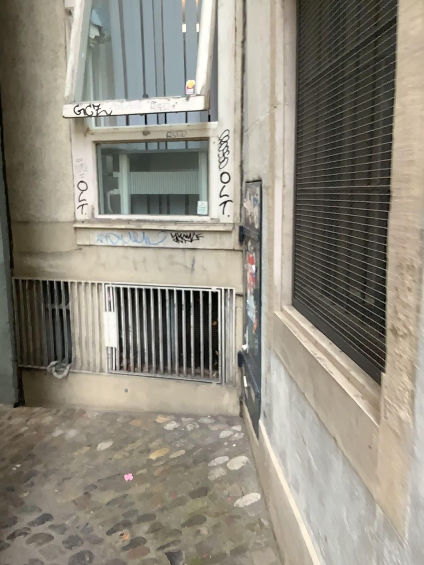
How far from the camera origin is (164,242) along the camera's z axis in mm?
3299

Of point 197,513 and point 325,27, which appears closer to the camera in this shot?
point 325,27

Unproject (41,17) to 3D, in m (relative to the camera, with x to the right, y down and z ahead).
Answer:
(-1.02, -1.59, 3.30)

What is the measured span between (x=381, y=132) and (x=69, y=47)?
2609 millimetres

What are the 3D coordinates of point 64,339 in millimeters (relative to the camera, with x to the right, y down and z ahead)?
(-981, 381, 3636)

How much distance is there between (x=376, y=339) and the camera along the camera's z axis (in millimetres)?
1323

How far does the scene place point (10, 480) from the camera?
2.79 metres

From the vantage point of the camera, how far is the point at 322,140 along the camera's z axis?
1746 millimetres

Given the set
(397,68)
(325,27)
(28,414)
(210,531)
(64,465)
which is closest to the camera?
(397,68)

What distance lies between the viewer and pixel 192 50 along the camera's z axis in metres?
3.58

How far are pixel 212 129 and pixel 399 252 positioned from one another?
229 cm

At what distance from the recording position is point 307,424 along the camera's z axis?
1688mm

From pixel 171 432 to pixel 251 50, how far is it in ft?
6.85

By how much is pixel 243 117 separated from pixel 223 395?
1.69 m

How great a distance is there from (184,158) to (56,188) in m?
0.84

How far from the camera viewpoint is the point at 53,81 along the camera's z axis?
3334 millimetres

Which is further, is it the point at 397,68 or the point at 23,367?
the point at 23,367

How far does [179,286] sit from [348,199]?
1905 millimetres

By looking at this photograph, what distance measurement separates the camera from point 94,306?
3.51 meters

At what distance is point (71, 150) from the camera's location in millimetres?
3404

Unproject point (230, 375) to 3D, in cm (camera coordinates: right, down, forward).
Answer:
(11, 57, 334)

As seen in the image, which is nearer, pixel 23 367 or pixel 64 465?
pixel 64 465

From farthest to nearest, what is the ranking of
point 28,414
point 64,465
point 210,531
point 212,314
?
point 28,414 > point 212,314 > point 64,465 > point 210,531
